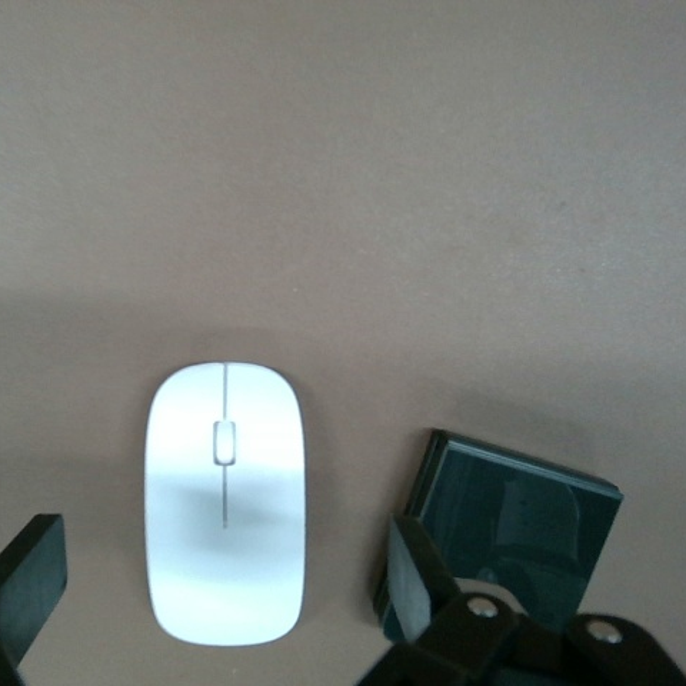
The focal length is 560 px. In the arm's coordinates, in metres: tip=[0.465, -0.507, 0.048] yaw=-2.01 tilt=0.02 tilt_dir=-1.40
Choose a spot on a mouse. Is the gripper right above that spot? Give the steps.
Mouse: at (225, 456)
Spot straight below the gripper: (231, 526)
Offset right in the image ≈ -0.002 m
Offset up in the image ≈ 0.023 m
Image right, in the arm's axes = (cos(yaw), sin(yaw)) = (cos(-2.01), sin(-2.01)) = (-0.425, -0.905)
Image up, in the arm's axes = (-sin(yaw), cos(yaw)) = (0.905, -0.425)
Move = offset right × image right + offset up × image up = -0.002 × (-0.425, -0.905) + 0.023 × (0.905, -0.425) = (0.022, -0.008) m
New position = tip + move = (0.465, -0.507) + (0.022, -0.008) = (0.487, -0.515) m
Length of the move = √(0.022² + (-0.008)²) = 0.023 m
Lined up (within 0.02 m)? 0.023 ≥ 0.02, so no
